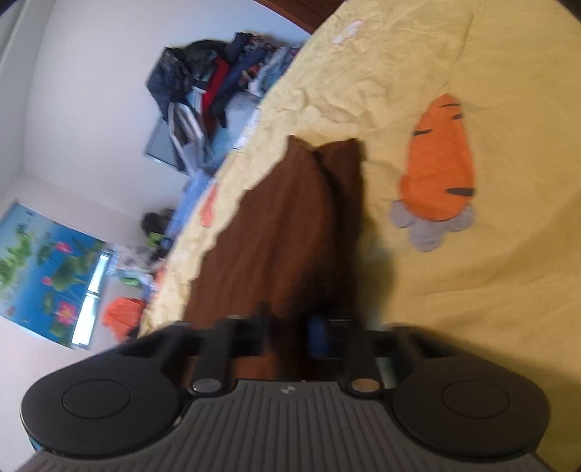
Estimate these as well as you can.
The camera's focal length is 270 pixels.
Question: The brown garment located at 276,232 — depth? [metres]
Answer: 0.196 m

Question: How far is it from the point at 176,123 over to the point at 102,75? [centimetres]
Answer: 113.3 cm

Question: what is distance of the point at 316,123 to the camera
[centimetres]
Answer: 25.1 cm

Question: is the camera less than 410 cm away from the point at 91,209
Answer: Yes

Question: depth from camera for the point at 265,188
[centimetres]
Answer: 26.8 cm

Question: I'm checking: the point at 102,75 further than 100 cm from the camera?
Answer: Yes

